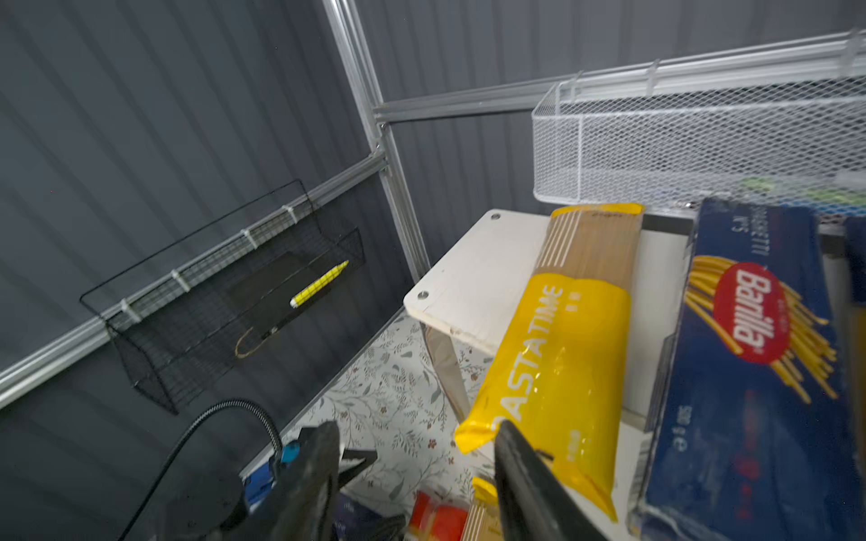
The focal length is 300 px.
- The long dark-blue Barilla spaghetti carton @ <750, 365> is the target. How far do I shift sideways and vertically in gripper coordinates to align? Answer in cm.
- right by 17.7 centimetres / down by 2.9 centimetres
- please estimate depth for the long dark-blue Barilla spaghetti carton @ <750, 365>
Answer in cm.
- 15.9 centimetres
